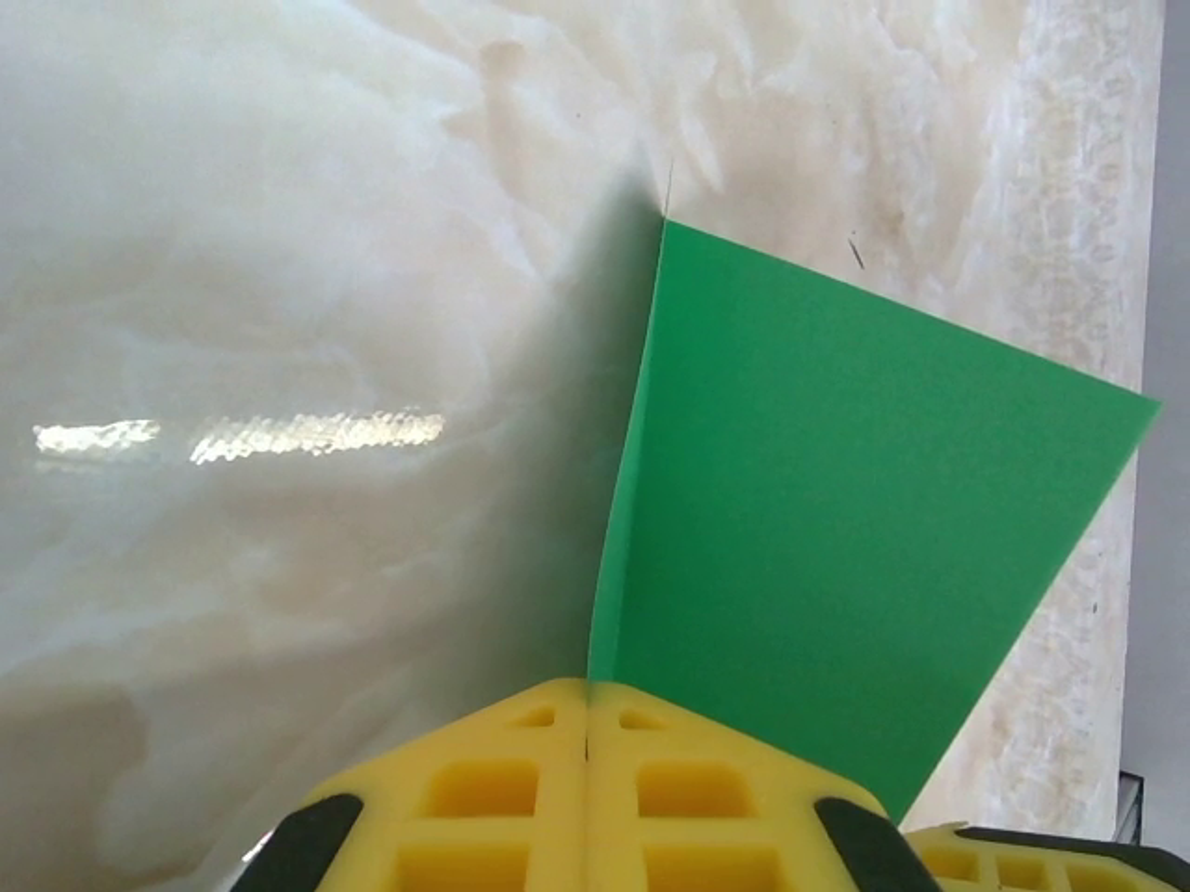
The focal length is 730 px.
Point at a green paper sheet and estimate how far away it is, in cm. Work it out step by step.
Position in the image: (861, 484)
Endpoints: (624, 456), (1031, 612)
Span in pixels = sqrt((1031 - 624)**2 + (612 - 456)**2) = 436 px
True span ~ 5.8 cm
Distance from the camera = focal length * true span / span in pixels = 730 * 5.8 / 436 = 9.7 cm
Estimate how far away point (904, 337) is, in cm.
9.7
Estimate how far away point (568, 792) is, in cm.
6.5
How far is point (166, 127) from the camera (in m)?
0.075
